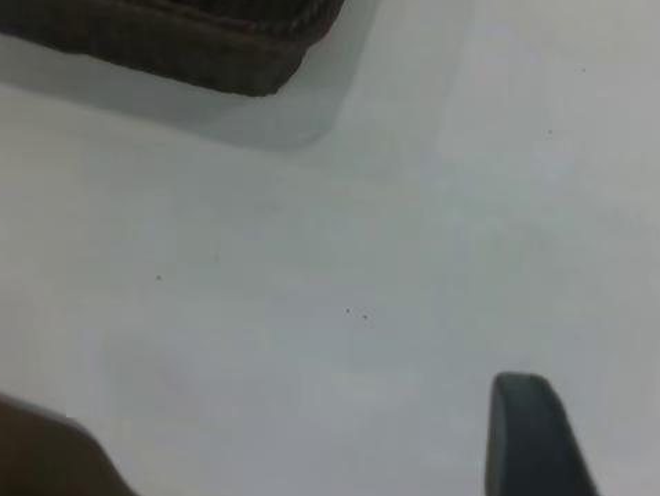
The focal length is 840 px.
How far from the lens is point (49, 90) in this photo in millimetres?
527

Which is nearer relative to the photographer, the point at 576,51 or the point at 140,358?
the point at 140,358

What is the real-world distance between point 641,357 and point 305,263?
0.625 ft

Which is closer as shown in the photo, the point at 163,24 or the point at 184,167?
the point at 163,24

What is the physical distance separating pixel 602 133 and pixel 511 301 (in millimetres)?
138

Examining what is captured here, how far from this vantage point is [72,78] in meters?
0.532

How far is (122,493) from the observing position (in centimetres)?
41.5

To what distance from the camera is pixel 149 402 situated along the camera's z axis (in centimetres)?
43.6

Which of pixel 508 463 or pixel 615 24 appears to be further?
pixel 615 24

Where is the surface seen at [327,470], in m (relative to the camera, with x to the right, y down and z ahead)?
(-0.001, 0.111, 0.425)

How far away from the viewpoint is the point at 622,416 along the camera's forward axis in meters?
0.446

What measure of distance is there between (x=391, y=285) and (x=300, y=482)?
0.395 ft

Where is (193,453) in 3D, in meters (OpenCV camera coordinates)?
(-0.068, 0.103, 0.425)

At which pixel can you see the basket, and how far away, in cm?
[138,26], 44.9 cm

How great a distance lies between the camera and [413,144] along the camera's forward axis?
52.3 centimetres

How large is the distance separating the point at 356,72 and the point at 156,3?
0.529 feet

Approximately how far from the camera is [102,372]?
0.443 meters

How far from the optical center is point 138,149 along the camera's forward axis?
510 mm
